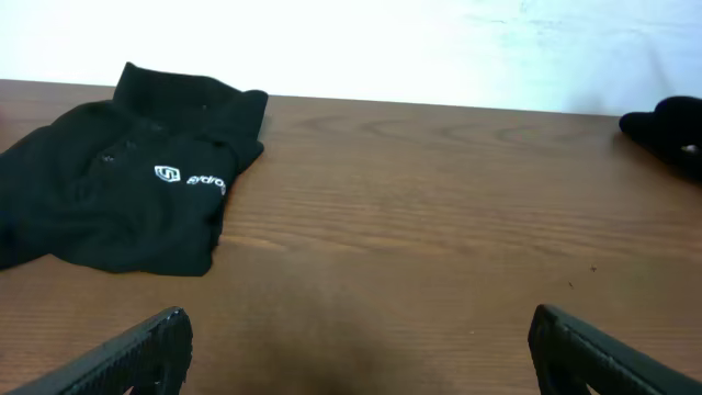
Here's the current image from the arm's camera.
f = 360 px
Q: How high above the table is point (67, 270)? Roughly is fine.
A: approximately 0 cm
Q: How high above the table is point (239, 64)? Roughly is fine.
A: approximately 5 cm
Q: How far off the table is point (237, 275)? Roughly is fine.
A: approximately 0 cm
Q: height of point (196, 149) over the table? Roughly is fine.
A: approximately 4 cm
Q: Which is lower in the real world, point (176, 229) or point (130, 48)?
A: point (176, 229)
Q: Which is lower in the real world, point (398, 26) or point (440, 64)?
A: point (440, 64)
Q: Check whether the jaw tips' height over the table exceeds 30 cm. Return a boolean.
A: false
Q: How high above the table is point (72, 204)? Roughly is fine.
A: approximately 4 cm
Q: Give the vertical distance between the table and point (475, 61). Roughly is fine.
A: approximately 7 cm
